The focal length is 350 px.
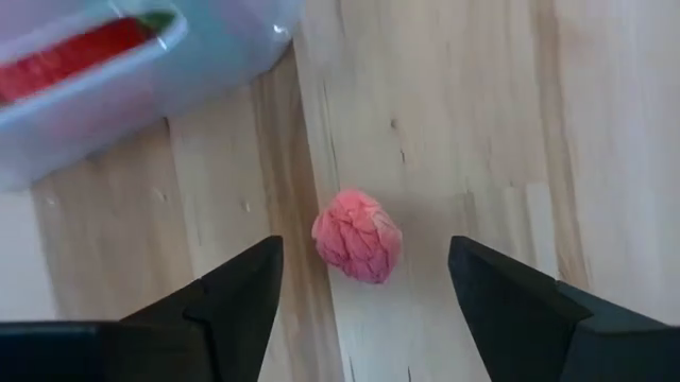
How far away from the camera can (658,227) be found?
5.35 inches

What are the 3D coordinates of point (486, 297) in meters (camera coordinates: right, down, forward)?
(0.036, 0.026, 0.086)

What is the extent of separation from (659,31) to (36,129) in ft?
0.661

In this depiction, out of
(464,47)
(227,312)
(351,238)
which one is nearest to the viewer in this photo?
(227,312)

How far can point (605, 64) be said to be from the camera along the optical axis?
130 millimetres

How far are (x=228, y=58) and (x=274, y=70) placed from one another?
0.015 metres

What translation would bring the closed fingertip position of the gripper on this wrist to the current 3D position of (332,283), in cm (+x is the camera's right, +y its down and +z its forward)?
(-1.4, 1.1, 0.8)

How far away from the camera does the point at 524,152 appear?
4.98 inches

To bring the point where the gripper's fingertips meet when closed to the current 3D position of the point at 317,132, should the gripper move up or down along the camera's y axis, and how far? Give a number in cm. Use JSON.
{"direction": "up", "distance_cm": 4.0}

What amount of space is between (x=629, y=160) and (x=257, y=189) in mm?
142

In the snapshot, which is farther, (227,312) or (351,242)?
(351,242)

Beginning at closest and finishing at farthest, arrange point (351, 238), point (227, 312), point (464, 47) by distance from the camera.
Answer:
point (227, 312), point (351, 238), point (464, 47)

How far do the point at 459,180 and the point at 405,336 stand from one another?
5.9cm

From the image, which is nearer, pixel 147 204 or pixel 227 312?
pixel 227 312

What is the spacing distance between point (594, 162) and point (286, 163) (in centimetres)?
11.6

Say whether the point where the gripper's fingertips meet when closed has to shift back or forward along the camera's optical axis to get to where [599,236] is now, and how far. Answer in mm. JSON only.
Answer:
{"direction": "forward", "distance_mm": 23}

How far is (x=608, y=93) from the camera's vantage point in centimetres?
13.0

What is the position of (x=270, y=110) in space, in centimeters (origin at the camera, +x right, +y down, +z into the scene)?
(-2.4, -2.7, 11.3)

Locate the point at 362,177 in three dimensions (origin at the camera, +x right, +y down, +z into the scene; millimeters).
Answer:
(7, -6, 118)

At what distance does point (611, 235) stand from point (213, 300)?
0.147 metres

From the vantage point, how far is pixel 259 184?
4.45 inches

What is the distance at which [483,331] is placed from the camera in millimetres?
87

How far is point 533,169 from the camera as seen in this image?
12.7cm

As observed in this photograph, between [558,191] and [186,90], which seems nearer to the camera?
[186,90]

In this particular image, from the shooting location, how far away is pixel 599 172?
131 mm

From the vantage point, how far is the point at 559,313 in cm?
6.3

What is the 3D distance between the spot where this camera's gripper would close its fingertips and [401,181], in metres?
0.028
